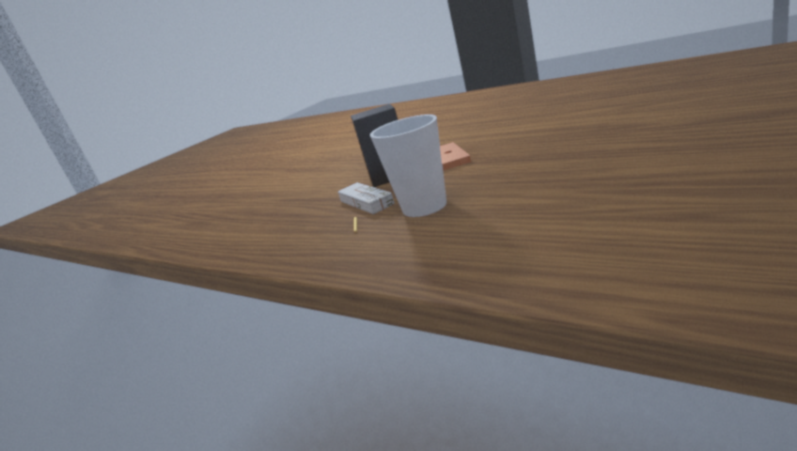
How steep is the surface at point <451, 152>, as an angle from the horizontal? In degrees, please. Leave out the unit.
2
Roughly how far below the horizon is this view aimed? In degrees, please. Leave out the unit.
23
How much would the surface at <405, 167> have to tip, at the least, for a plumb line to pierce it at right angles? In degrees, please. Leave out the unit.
83
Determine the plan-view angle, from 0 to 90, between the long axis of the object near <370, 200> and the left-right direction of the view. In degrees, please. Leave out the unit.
57
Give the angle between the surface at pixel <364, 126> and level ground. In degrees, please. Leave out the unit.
90
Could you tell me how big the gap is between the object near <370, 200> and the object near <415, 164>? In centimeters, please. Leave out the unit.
1.9
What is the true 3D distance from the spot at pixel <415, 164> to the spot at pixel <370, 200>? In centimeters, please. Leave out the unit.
8.7
